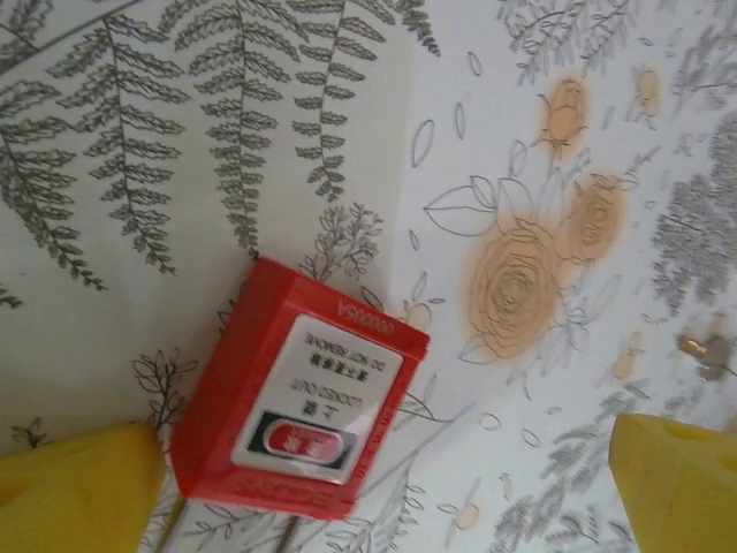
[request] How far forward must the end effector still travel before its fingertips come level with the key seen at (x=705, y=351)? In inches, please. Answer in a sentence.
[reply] Depth-wise, along the approach, the key seen at (x=705, y=351) lies in front of the fingers by 4.4 in.
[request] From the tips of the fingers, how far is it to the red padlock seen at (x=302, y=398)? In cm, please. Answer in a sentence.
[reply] Measured at the fingertips, my distance to the red padlock seen at (x=302, y=398) is 2.0 cm.
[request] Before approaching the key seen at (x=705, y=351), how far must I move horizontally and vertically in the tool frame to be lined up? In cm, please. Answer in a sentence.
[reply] It's 16.1 cm right and 5.6 cm down in the gripper's frame.
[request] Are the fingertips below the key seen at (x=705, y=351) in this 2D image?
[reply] Yes.
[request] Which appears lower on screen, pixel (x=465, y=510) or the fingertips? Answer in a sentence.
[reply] Pixel (x=465, y=510) is lower in the shot.
